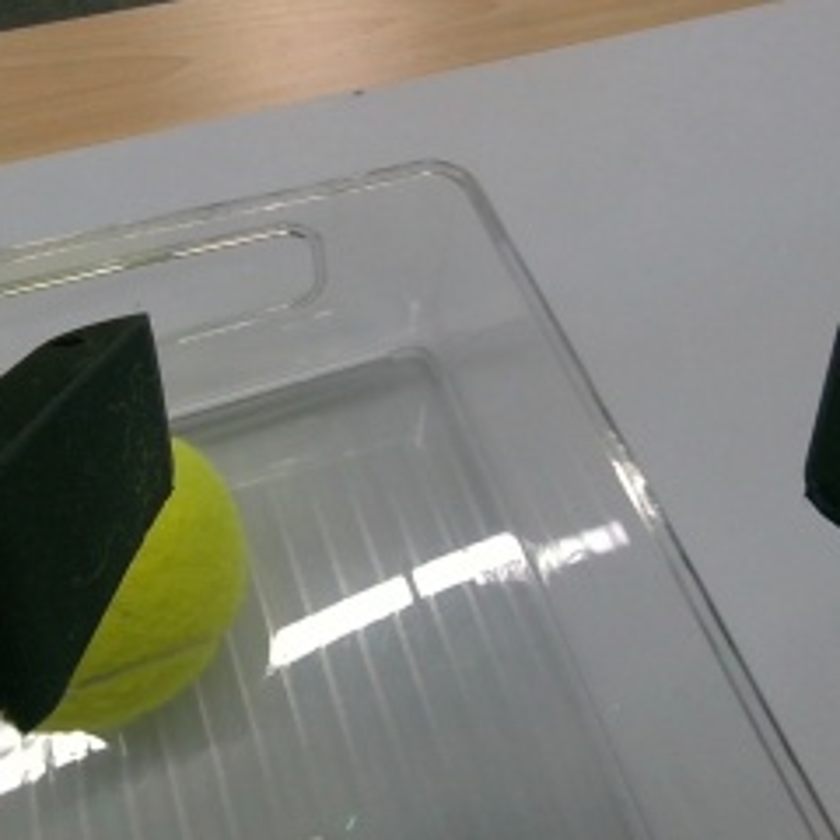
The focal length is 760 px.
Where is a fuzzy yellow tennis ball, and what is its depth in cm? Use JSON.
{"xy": [176, 603], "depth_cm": 14.3}
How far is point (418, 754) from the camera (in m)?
0.185
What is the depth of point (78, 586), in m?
0.077
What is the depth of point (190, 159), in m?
0.269
